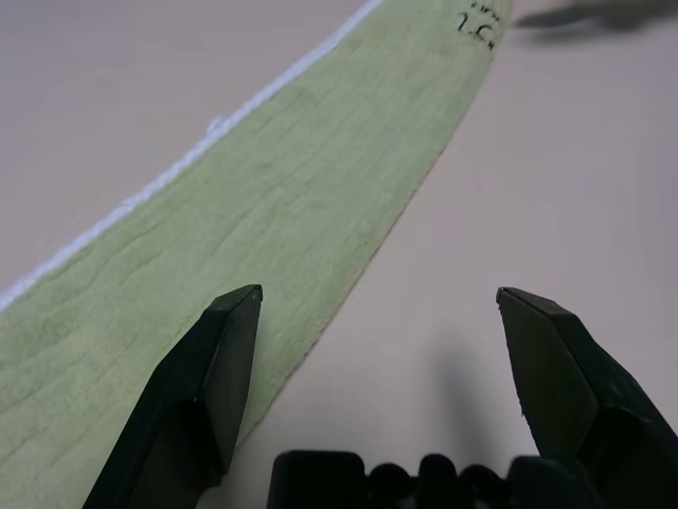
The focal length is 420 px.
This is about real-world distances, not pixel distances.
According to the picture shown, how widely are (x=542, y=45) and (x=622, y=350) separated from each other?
27.2cm

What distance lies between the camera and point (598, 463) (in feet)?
0.248

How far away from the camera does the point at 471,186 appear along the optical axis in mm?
222

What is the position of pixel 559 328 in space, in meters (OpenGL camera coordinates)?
(0.048, -0.015, -0.090)

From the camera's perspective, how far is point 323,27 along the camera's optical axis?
0.362m

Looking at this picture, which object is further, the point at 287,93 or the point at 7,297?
the point at 287,93

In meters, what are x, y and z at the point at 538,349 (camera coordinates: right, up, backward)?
(0.046, -0.020, -0.096)

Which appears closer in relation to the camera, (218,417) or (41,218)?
(218,417)

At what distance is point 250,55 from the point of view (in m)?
0.329

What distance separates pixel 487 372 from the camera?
15.6cm

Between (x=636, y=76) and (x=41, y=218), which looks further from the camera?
(x=636, y=76)

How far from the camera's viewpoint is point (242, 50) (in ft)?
1.104

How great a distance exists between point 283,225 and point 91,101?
0.196 meters

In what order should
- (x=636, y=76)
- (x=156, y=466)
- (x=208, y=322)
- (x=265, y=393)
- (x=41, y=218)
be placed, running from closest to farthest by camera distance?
(x=156, y=466) < (x=208, y=322) < (x=265, y=393) < (x=41, y=218) < (x=636, y=76)

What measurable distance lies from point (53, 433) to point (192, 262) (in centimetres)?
8.2

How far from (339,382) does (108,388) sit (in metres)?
0.085

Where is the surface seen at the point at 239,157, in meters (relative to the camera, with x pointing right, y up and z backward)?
(-0.057, 0.059, -0.241)

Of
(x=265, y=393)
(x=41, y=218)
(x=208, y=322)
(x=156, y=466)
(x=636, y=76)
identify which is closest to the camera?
(x=156, y=466)

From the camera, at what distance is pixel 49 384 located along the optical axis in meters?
0.155

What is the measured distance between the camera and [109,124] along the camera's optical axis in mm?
270

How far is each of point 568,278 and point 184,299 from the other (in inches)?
6.56

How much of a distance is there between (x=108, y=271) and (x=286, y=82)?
185 mm

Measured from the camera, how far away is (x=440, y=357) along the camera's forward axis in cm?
16.1
